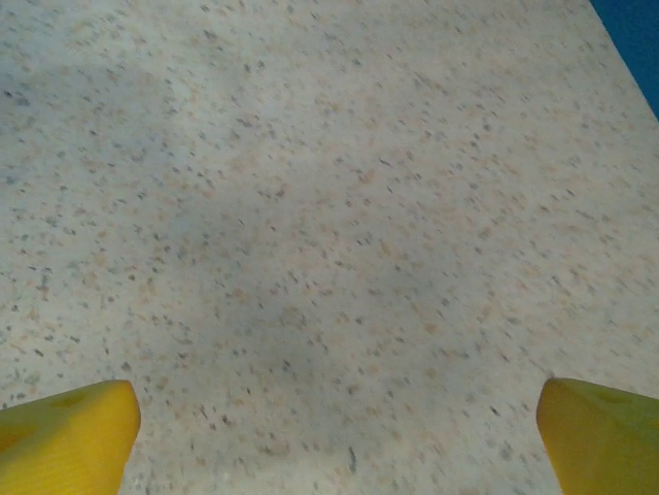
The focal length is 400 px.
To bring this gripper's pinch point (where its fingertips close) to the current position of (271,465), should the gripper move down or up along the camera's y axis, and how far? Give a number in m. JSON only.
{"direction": "down", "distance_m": 0.040}

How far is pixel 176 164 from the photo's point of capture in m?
0.168

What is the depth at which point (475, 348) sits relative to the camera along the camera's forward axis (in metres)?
0.162

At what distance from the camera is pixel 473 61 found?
0.668 feet

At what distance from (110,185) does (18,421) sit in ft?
0.367

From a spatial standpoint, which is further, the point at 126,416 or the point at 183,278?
the point at 183,278

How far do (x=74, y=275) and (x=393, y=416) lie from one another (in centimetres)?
13.1

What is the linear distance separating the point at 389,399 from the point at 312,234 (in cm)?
7.1

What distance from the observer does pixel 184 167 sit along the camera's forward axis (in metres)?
0.168

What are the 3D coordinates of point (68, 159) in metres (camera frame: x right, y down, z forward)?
(-0.107, -0.038, 0.162)

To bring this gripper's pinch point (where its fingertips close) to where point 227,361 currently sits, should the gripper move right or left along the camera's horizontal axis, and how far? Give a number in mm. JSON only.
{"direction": "left", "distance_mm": 40}

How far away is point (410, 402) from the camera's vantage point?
15.2 cm

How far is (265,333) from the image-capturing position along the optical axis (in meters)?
0.153

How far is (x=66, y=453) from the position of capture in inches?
2.77

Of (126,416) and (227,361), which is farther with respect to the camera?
(227,361)

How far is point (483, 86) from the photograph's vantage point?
200 millimetres

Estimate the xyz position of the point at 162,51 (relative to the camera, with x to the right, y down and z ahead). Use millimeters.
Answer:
(-77, -91, 182)

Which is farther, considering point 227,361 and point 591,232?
point 591,232

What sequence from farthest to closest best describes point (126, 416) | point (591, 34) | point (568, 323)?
1. point (591, 34)
2. point (568, 323)
3. point (126, 416)

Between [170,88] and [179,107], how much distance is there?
0.036 ft

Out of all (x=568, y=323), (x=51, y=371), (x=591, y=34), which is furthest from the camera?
(x=591, y=34)

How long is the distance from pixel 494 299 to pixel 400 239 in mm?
47

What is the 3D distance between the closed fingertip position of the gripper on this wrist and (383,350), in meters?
0.067

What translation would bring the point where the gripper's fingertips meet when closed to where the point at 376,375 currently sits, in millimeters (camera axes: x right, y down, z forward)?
(16, 13, 61)

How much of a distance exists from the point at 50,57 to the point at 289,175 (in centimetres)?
11.7

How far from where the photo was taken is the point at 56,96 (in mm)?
169

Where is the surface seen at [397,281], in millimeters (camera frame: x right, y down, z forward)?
(27, 12, 165)
